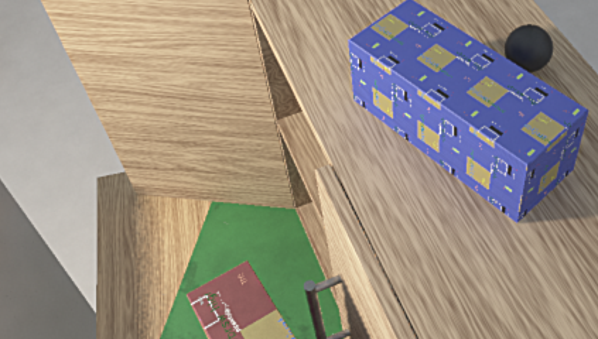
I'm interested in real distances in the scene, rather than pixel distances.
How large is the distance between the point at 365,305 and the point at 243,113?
37.5cm

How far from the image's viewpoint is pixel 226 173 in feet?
3.42

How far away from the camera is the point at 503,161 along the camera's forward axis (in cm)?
54.1

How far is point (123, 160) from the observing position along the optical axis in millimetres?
1067

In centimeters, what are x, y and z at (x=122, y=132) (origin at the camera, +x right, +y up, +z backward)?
(-22.6, 4.9, -101.4)

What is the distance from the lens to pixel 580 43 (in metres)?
2.10

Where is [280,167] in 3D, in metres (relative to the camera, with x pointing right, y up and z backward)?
(-0.024, 0.003, -1.009)

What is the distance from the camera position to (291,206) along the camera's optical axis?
108.1cm

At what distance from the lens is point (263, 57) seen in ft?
2.75

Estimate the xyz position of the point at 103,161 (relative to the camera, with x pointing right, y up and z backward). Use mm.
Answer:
(-501, 22, -2042)

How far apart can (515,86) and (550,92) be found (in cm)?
2.7

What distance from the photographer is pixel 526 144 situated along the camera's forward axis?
1.739ft

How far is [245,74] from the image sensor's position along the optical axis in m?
0.87

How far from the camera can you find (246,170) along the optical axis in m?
1.03

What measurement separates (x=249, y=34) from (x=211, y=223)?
1.159ft
